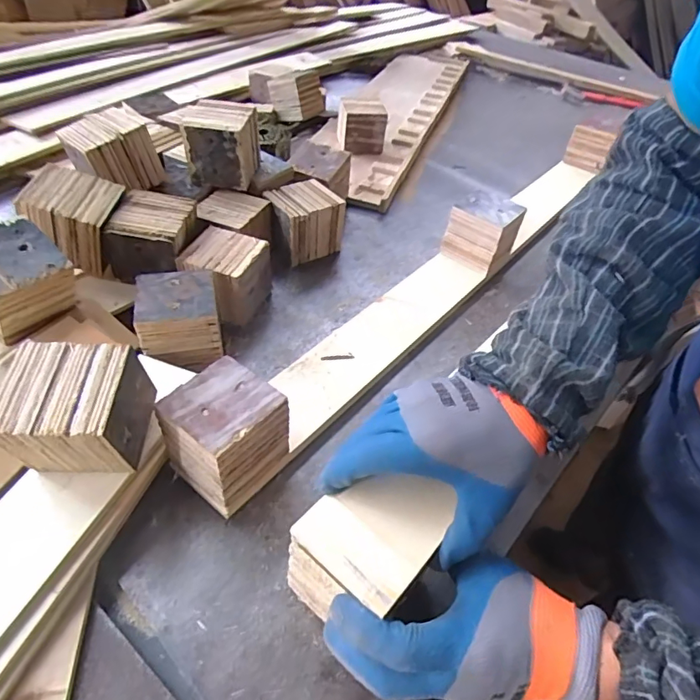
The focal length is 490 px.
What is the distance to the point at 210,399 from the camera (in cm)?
40.8

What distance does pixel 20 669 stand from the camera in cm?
33.6

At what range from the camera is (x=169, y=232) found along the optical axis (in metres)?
0.569

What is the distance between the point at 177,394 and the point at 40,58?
1093 millimetres

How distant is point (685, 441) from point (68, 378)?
0.537 m

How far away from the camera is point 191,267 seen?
566 mm

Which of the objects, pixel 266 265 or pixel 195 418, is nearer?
pixel 195 418

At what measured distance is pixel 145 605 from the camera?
38.9cm

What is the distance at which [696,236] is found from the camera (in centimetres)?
33.6

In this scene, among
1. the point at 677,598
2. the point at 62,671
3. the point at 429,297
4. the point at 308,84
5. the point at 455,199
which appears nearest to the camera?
the point at 62,671

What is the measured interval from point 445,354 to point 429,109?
2.769 ft

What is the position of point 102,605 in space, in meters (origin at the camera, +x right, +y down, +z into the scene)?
(-0.195, 0.202, 0.387)

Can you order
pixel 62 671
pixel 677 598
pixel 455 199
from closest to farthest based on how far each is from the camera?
pixel 62 671
pixel 677 598
pixel 455 199

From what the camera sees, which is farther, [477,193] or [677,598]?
[477,193]

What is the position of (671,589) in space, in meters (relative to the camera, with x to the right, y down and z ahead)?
(0.326, 0.243, 0.495)

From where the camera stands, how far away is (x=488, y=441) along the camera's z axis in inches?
12.55

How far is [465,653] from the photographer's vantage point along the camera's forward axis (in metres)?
0.295

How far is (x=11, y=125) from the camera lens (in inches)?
35.33

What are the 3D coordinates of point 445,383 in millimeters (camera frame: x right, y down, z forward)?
(69, 24, 353)

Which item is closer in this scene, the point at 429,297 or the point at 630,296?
the point at 630,296

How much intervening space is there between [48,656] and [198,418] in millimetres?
192

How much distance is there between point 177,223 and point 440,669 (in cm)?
51.5

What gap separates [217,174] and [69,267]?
9.74 inches
